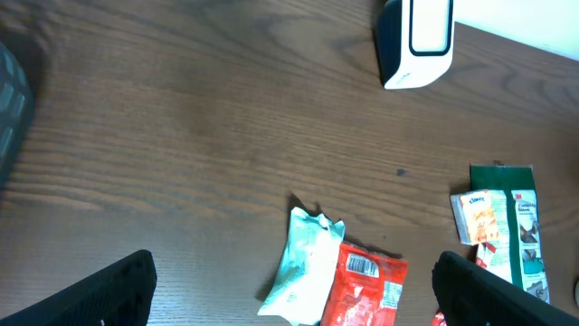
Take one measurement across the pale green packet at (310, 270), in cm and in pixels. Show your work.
True span ≈ 6.7 cm
Opposite edges: (281, 261), (333, 278)
Span in pixels = √((333 - 281)² + (278 - 261)²) = 55 px
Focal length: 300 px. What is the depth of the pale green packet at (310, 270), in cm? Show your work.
Depth = focal length · true span / span in pixels = 300 · 6.7 / 55 = 36.5 cm
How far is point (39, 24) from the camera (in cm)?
31.3
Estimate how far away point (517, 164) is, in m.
0.51
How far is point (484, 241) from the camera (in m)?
0.43
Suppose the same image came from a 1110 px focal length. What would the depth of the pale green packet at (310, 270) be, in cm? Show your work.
Depth = focal length · true span / span in pixels = 1110 · 6.7 / 55 = 135.2 cm
